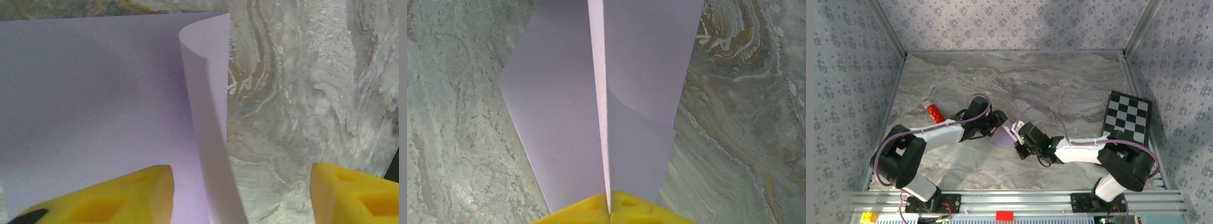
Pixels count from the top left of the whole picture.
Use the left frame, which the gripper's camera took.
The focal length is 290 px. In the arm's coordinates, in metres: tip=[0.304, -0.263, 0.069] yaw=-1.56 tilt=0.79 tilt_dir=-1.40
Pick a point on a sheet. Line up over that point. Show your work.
Sheet: pixel (88, 99)
Where the gripper would land: (161, 125)
Offset right in the image ≈ -0.027 m
Offset up in the image ≈ 0.021 m
Image right, in the arm's axes = (cos(yaw), sin(yaw)) = (cos(-1.56), sin(-1.56)) = (0.011, -1.000)
Image up, in the arm's axes = (-sin(yaw), cos(yaw)) = (1.000, 0.011)
Move = offset right · image right + offset up · image up = -0.027 · (0.011, -1.000) + 0.021 · (1.000, 0.011) = (0.021, 0.027) m
New position = tip + move = (0.304, -0.263) + (0.021, 0.027) = (0.325, -0.236) m
Distance to move = √(0.021² + 0.027²) = 0.034 m
Lined up already (within 0.02 m)? 0.034 ≥ 0.02, so no
